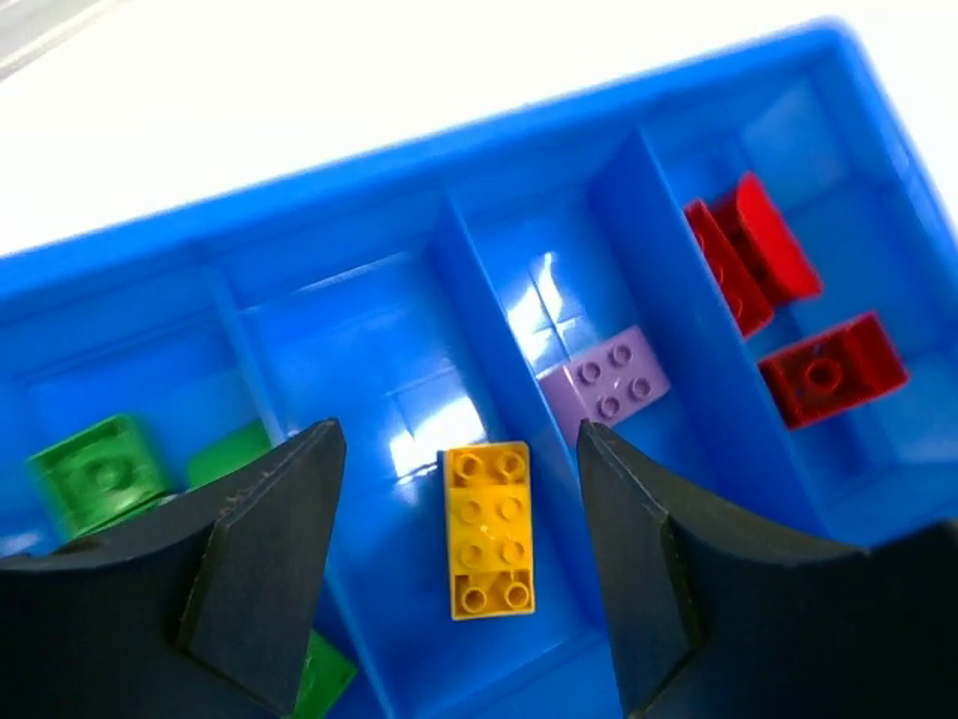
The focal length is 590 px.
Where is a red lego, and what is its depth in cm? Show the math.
Pixel: (843, 367)
Edges: (818, 335), (848, 407)
Size in the image = √((848 − 818)² + (407 − 335)²) = 78 px
Actual size ≈ 3.2 cm
Depth = focal length × actual size ÷ size in the image = 590 × 3.2 ÷ 78 = 24.2 cm
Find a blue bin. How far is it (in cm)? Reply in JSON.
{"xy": [394, 292], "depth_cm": 25.1}
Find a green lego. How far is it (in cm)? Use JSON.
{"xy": [101, 472], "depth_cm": 20.0}
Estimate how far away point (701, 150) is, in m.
0.291
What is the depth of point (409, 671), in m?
0.227
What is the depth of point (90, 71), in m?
0.245
